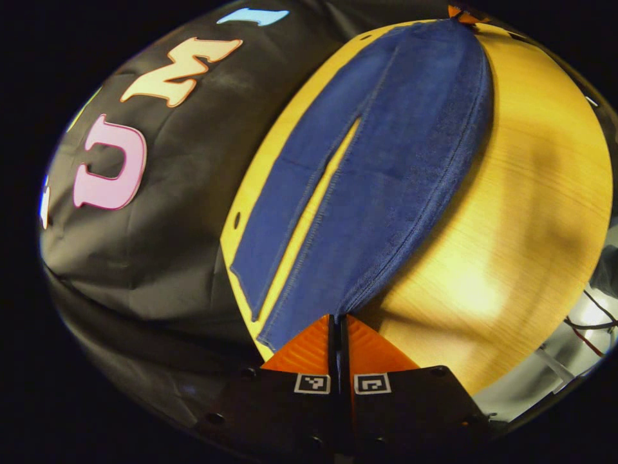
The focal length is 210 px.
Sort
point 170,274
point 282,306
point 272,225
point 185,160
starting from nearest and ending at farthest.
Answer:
point 282,306 < point 272,225 < point 185,160 < point 170,274

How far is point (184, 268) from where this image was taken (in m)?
0.636

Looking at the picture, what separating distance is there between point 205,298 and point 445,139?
876 millimetres

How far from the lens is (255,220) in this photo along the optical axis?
0.435 m

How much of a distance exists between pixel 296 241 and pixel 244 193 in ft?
1.208

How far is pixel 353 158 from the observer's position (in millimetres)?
223

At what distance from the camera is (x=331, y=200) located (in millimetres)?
239

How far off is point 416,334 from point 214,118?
2.231 feet

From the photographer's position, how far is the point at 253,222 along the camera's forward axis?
438mm

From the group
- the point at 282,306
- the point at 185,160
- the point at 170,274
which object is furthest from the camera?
the point at 170,274

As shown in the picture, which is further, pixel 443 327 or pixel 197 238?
pixel 197 238

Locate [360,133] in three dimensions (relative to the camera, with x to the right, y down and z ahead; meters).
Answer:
(0.059, -0.139, 0.223)

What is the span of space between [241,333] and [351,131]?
862 mm

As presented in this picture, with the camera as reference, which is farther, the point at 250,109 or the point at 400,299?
the point at 250,109

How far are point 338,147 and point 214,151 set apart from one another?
1.458 ft

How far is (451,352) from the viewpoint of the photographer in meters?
0.098

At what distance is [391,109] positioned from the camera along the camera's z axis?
7.49 inches

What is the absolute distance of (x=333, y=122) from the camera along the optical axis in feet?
0.949

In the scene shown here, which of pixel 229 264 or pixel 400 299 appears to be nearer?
pixel 400 299

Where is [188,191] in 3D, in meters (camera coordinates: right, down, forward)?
(-0.376, -0.138, 0.546)

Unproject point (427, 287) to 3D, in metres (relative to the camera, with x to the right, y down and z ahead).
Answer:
(0.088, 0.047, 0.131)

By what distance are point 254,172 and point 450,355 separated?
61.6 centimetres

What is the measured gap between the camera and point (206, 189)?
0.582 meters
